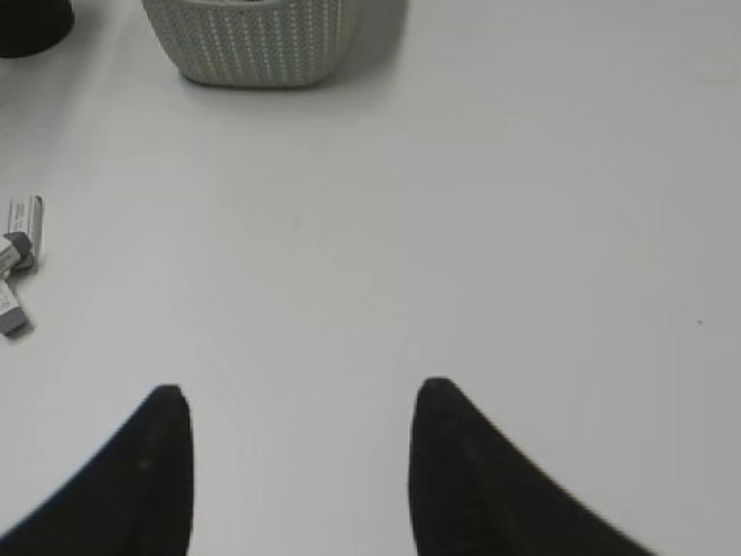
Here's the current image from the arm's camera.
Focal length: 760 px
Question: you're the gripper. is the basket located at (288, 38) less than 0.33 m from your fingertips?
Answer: no

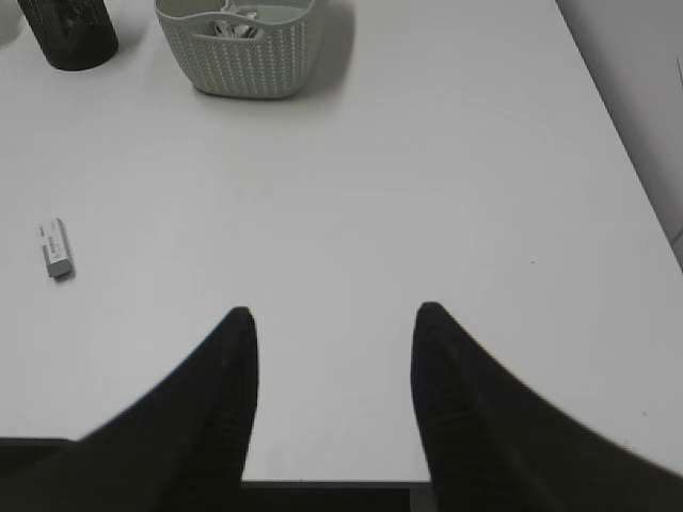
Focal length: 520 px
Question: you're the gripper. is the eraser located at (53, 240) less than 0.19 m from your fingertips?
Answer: no

